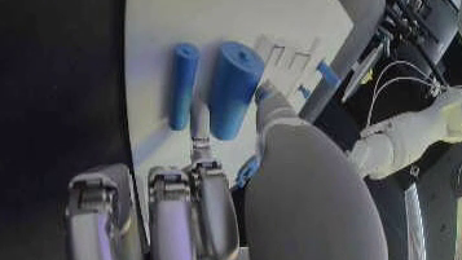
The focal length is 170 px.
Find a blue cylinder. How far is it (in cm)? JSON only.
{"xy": [237, 73], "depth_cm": 10.6}
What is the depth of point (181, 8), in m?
0.079
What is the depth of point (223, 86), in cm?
11.5
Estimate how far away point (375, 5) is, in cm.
30.9
